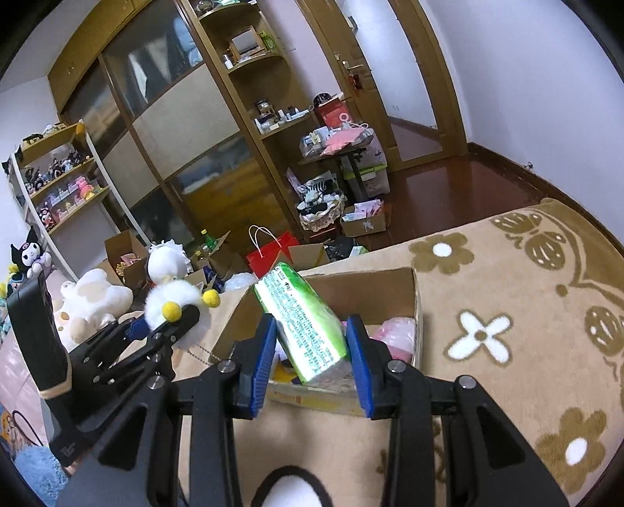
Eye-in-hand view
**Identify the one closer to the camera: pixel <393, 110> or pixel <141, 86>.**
Looking at pixel <393, 110> and pixel <141, 86>, what sits nearer the lens is pixel <141, 86>.

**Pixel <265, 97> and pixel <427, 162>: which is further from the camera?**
Checking pixel <265, 97> against pixel <427, 162>, the farther from the camera turns out to be pixel <427, 162>.

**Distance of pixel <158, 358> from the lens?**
Looking through the camera, pixel <158, 358> is about 12.2 centimetres away.

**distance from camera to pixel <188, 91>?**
The distance between the lens and pixel <188, 91> is 99.4 centimetres.

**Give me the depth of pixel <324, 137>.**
Pixel <324, 137> appears at a camera distance of 118.2 centimetres.

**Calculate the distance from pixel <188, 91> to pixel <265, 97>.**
The distance separating pixel <188, 91> and pixel <265, 97> is roughly 47.7 centimetres.

